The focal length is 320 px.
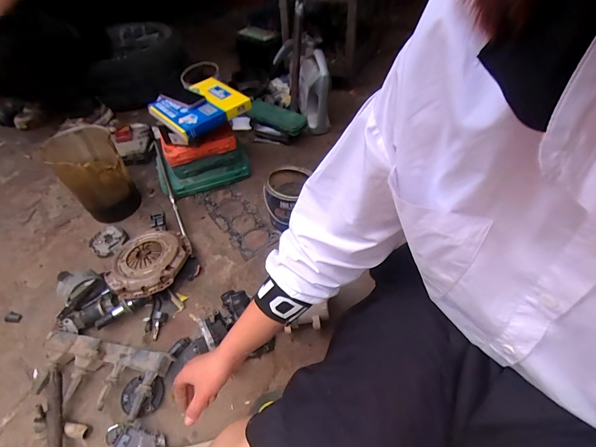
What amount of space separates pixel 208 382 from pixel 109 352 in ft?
1.31

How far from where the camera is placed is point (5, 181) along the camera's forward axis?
43.90 inches

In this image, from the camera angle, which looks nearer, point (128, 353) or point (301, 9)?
point (128, 353)

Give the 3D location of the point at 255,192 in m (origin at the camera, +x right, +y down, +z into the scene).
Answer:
(-0.148, -0.107, 1.100)

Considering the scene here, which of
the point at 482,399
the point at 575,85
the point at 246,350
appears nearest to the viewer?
the point at 575,85

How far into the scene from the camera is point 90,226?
101.5 centimetres

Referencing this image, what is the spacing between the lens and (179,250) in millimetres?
841

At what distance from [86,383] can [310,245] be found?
67.0 centimetres

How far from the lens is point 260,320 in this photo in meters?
0.45

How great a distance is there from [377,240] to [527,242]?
146 mm

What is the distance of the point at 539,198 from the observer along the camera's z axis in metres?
0.21

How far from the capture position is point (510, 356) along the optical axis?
0.30 metres

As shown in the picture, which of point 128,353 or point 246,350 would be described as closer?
point 246,350

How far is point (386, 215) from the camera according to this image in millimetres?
340

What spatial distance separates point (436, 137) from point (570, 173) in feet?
0.32

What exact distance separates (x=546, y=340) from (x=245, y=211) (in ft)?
2.86

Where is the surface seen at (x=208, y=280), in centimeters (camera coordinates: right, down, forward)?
(-24.6, 15.6, 87.4)

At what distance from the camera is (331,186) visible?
0.36 m

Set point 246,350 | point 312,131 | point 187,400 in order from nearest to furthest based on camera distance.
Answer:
point 246,350, point 187,400, point 312,131

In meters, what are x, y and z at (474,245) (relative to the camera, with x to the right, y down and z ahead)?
(0.139, 0.017, 0.250)

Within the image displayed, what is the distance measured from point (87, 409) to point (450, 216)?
816 mm

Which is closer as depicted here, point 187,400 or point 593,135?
point 593,135

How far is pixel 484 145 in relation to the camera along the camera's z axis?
20.2 cm
